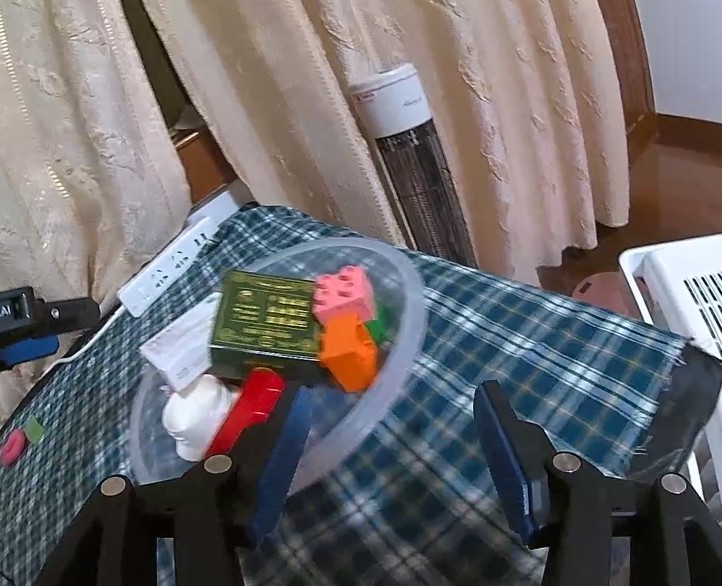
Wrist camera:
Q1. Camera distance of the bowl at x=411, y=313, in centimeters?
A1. 19.5

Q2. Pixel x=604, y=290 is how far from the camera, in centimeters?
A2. 105.1

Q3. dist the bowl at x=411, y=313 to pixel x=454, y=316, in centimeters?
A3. 4.2

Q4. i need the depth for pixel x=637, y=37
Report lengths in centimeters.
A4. 130.7

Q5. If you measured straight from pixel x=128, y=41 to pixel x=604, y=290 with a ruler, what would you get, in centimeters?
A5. 135.5

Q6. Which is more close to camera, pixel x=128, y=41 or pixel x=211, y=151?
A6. pixel x=128, y=41

